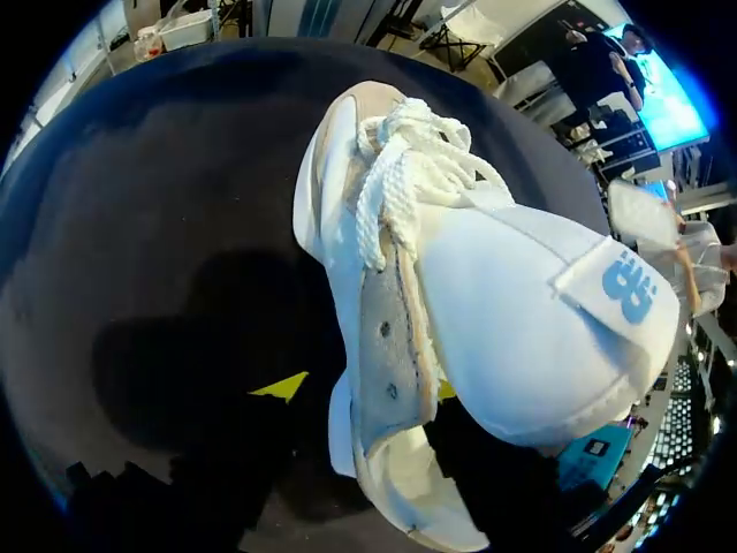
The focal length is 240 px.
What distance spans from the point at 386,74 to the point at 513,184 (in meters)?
0.197

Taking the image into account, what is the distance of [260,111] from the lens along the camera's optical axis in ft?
0.493

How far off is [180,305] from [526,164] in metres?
0.419

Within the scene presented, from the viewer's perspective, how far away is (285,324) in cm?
14.7

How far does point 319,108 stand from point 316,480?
30.3 cm

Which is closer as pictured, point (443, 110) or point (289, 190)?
point (289, 190)

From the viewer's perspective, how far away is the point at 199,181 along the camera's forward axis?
0.133 meters

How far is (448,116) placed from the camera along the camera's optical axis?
0.711 ft

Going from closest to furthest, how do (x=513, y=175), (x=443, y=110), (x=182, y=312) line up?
(x=182, y=312) → (x=443, y=110) → (x=513, y=175)

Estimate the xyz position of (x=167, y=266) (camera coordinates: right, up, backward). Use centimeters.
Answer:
(-13.3, 1.0, -12.3)

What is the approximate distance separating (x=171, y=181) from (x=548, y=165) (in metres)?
0.504

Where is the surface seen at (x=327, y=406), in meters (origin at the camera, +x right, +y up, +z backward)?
(-0.026, -0.085, -0.150)

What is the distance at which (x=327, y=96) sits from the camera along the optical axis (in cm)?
17.1

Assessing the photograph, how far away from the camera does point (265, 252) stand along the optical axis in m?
0.147

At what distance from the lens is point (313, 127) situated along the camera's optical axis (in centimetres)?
16.4

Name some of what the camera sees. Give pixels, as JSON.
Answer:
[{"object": "shoe", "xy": [390, 300]}]

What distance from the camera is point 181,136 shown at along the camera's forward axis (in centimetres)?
12.7

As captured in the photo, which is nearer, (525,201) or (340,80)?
(340,80)
